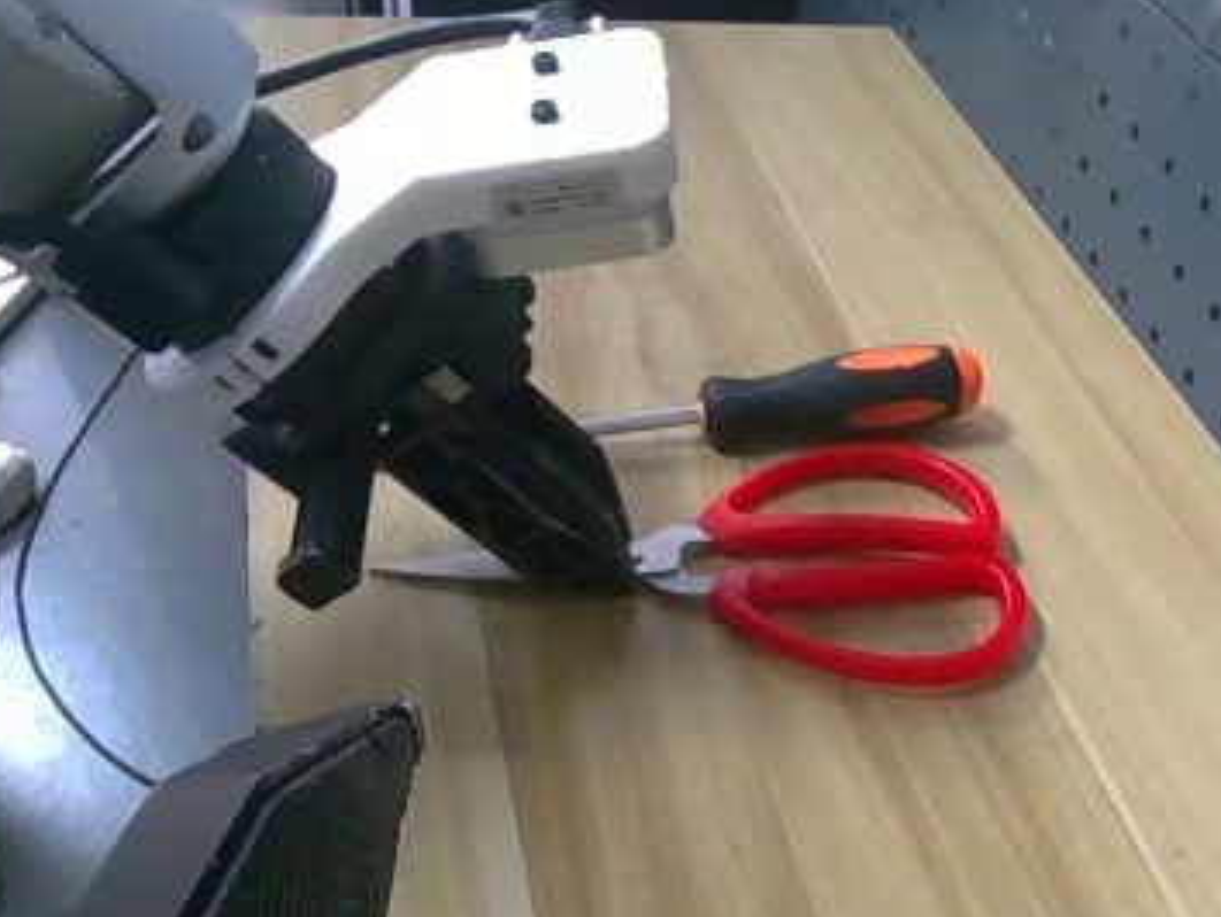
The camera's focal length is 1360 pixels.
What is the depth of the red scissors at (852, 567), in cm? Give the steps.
Physical size ≈ 9.9 cm
Edge pixels: (636, 567), (1012, 567)
Size in the image = 1012 - 636 = 376 px
Distance from the camera = focal length × physical size / size in the image = 1360 × 9.9 / 376 = 35.8 cm
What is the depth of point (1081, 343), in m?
0.451
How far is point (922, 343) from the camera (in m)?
0.443
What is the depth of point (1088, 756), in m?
0.323
